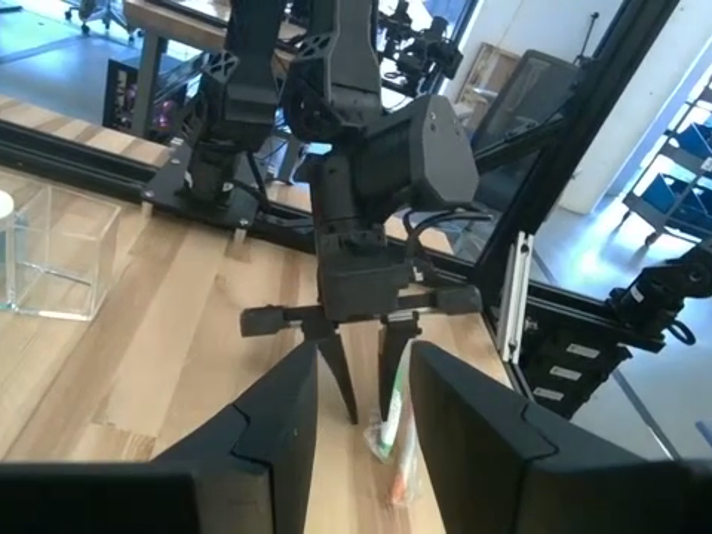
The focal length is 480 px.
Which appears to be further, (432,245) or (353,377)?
(432,245)

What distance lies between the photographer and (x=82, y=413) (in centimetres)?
30.2

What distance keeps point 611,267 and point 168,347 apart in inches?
143.52

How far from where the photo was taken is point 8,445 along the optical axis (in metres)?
0.267

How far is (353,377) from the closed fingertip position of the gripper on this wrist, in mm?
327

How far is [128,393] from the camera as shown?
0.327 meters

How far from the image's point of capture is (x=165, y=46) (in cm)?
170.9

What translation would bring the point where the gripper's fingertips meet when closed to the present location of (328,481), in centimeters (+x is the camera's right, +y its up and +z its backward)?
(-2.2, -12.9, -22.1)

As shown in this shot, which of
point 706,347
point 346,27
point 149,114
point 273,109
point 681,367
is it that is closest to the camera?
point 346,27

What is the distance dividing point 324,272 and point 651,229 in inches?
185.49

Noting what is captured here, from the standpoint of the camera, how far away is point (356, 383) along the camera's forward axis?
0.424 metres

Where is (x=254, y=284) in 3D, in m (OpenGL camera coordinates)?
(-0.105, -0.017, -0.490)

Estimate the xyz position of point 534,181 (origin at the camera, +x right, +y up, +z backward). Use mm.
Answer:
(201, 96, -555)

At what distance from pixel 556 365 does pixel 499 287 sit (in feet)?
0.543

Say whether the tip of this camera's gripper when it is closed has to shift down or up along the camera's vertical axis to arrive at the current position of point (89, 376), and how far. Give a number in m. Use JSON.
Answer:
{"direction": "down", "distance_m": 0.057}

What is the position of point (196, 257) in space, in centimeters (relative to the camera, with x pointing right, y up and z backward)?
(-16.7, 1.0, -49.3)

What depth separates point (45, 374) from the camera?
314 millimetres

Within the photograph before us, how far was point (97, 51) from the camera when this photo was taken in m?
3.538

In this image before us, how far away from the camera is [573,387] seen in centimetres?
70.0

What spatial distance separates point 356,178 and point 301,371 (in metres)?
0.271

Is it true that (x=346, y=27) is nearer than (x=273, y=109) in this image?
Yes

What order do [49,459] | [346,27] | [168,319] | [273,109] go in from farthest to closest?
[273,109] → [168,319] → [346,27] → [49,459]

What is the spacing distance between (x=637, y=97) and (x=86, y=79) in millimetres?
4051

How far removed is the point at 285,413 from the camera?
7.0 centimetres

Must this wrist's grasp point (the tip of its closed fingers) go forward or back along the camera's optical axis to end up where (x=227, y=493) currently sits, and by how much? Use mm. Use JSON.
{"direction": "back", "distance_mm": 72}

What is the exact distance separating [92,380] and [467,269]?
1.530 ft
